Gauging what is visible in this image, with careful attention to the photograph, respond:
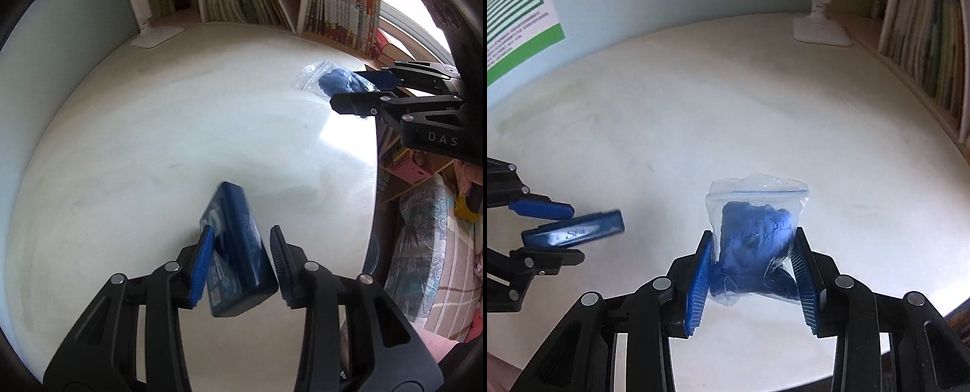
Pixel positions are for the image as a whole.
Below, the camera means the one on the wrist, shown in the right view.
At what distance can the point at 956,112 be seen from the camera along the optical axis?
0.775 ft

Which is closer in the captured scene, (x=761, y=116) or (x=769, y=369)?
(x=769, y=369)

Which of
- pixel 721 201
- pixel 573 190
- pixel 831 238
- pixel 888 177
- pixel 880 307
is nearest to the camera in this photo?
pixel 880 307

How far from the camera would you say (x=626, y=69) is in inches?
15.72

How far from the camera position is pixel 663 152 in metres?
0.27

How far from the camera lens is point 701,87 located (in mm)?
328

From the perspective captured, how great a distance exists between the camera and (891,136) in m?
0.24

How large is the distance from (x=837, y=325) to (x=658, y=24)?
658mm

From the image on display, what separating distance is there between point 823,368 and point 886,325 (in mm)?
120

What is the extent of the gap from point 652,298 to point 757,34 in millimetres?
498

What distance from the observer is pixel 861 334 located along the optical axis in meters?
0.05

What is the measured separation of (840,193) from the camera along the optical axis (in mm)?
216

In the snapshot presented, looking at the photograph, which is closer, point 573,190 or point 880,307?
point 880,307

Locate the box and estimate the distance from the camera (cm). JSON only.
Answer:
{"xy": [575, 233], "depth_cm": 16.3}

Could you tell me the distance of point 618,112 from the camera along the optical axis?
0.33m

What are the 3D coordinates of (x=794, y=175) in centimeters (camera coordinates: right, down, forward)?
(6.4, -1.9, 23.3)

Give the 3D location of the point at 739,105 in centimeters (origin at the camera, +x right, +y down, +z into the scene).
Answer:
(1.3, -11.4, 29.6)

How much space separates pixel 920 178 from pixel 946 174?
0.157 feet
